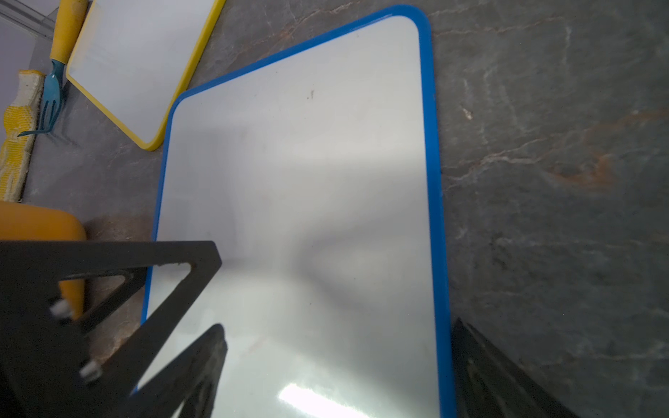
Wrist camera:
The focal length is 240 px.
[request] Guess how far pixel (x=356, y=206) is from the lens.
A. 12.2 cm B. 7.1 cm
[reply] A
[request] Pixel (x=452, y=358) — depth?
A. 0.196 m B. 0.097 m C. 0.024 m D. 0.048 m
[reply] B
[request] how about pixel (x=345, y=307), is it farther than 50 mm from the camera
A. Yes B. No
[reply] A
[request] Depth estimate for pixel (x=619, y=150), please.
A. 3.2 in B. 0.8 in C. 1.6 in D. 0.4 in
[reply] A
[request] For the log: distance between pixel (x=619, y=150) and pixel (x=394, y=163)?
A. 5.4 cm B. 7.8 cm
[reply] B
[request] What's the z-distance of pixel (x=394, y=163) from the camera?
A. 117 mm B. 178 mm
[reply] A
